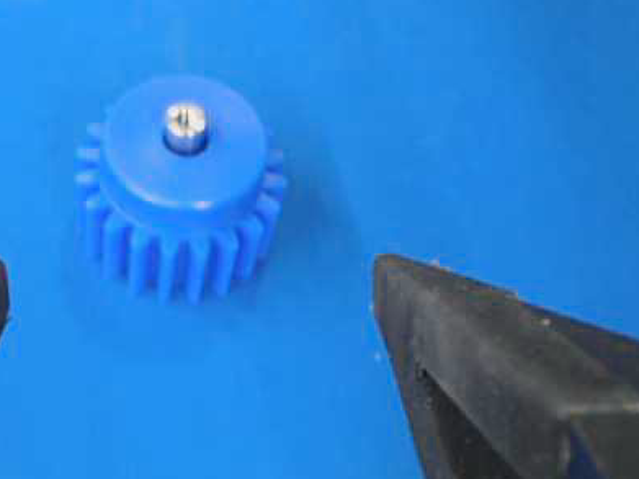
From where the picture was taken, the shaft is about 31 centimetres away.
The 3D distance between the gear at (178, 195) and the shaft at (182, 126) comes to 2 centimetres.
